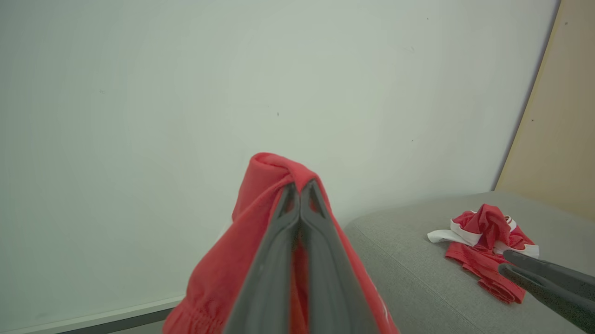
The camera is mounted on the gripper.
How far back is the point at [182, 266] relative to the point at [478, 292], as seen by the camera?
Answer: 8.0 inches
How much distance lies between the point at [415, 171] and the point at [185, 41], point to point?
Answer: 35.0 inches
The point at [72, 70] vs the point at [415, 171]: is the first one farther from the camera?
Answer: No
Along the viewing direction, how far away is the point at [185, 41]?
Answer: 17.6 inches
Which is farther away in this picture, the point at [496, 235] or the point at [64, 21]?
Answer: The point at [496, 235]
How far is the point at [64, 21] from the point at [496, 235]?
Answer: 36.4 inches
